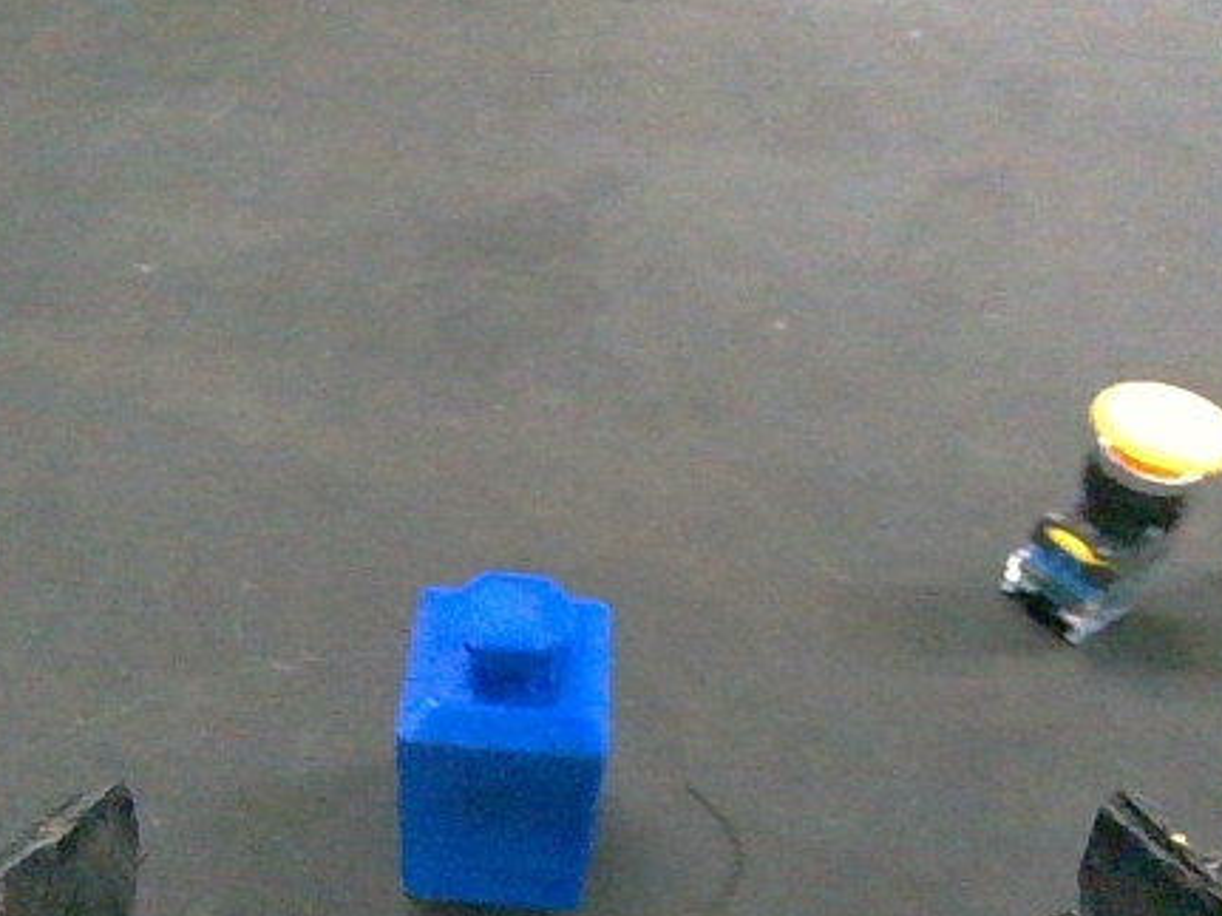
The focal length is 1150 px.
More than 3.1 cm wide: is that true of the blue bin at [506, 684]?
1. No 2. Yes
2.
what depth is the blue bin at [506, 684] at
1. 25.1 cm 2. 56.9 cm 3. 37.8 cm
1.
